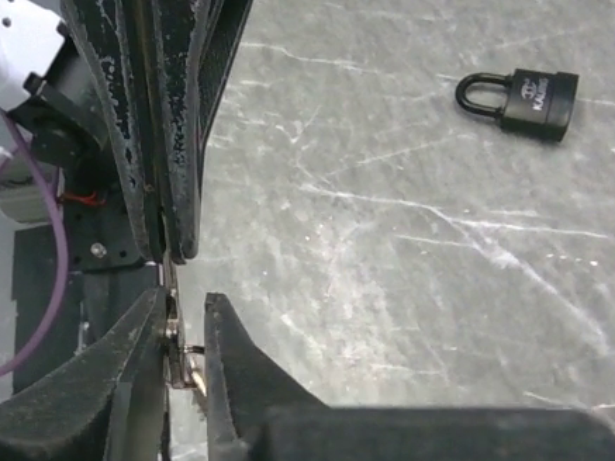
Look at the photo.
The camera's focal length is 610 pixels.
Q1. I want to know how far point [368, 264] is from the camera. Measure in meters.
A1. Roughly 0.488 meters from the viewpoint.

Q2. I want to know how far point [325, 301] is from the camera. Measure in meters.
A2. Roughly 0.476 meters from the viewpoint.

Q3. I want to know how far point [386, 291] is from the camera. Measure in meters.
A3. Roughly 0.479 meters from the viewpoint.

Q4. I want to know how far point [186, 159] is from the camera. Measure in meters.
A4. Roughly 0.123 meters from the viewpoint.

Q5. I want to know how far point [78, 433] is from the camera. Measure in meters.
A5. Roughly 0.061 meters from the viewpoint.

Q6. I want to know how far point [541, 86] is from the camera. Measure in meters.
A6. Roughly 0.522 meters from the viewpoint.

